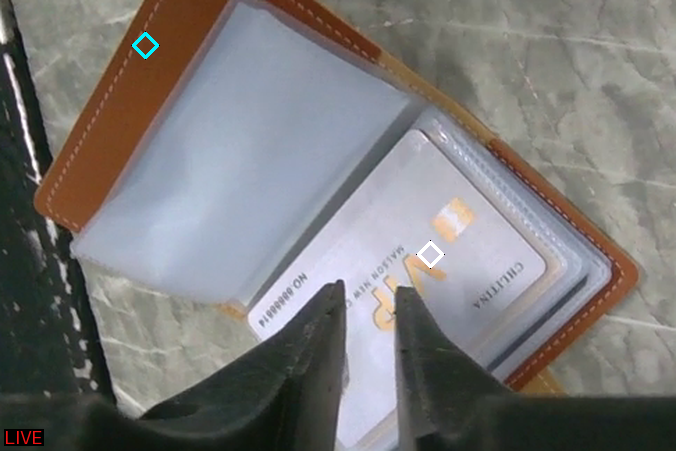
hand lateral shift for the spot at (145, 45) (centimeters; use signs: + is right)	-6.0
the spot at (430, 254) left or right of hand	right
